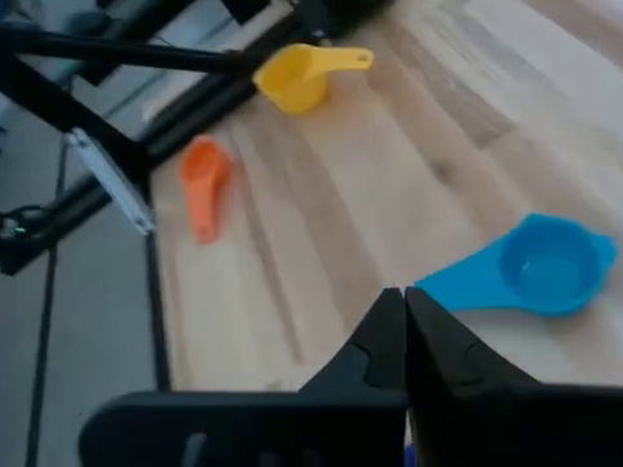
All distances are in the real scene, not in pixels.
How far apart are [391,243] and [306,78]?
227 mm

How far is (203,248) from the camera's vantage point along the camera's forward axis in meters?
0.50

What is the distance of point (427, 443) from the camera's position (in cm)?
7.5

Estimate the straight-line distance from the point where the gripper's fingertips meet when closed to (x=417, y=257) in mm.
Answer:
250

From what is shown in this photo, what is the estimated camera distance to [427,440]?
0.07 meters

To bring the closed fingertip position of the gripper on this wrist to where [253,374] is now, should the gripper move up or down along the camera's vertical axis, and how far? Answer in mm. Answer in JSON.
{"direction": "down", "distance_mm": 107}

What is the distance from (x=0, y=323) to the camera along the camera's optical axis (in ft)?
7.29

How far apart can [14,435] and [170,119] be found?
1.74m

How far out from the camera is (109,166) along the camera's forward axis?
22.74 inches

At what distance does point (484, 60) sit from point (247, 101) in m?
0.33

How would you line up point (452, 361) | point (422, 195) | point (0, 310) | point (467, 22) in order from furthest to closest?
1. point (0, 310)
2. point (467, 22)
3. point (422, 195)
4. point (452, 361)

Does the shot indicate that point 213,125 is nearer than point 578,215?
No

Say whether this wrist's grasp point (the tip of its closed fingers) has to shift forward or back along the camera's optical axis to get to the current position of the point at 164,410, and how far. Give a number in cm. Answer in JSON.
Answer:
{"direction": "back", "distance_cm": 7.2}

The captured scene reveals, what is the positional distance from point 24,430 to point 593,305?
6.827ft

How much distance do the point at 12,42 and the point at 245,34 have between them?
323mm

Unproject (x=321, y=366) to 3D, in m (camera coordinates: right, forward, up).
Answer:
(0.009, 0.351, -0.110)

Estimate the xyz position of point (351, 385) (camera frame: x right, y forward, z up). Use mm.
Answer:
(6, 60, -22)

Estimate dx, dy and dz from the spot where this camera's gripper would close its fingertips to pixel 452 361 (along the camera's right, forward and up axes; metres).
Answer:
(0.000, -0.042, -0.002)

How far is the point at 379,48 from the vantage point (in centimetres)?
50.0

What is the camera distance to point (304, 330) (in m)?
0.38

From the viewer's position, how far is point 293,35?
601 mm

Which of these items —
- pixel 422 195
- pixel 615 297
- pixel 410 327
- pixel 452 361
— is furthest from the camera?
pixel 422 195

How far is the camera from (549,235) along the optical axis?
273 mm

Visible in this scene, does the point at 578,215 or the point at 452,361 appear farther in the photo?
the point at 578,215

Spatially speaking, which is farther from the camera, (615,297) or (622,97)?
(622,97)

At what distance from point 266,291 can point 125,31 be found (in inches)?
23.76

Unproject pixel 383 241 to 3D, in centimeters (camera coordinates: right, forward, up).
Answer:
(6.5, 37.3, -0.8)
